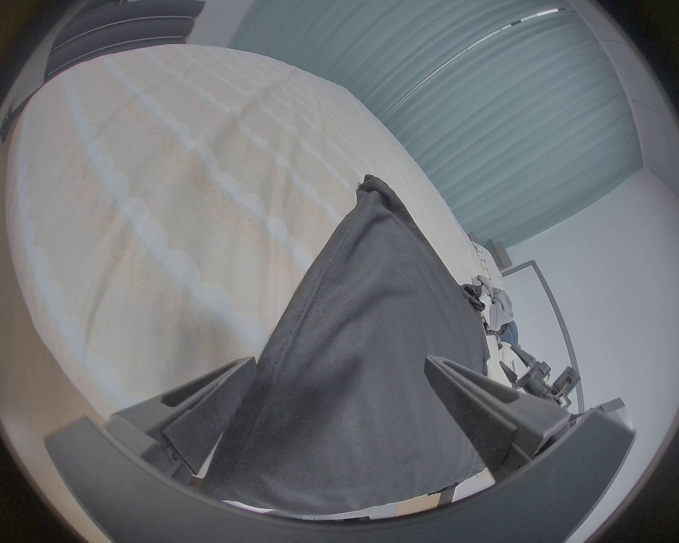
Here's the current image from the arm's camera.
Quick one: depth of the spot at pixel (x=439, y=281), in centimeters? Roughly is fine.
approx. 34 centimeters
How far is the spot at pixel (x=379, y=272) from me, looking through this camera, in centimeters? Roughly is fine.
approx. 21 centimeters
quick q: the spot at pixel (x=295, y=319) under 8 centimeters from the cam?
nope
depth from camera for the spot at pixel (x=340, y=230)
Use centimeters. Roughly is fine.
approx. 19 centimeters
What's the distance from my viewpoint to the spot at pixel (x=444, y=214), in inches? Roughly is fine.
approx. 31 inches
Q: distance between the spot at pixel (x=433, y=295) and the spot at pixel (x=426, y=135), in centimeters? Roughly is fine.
approx. 146 centimeters
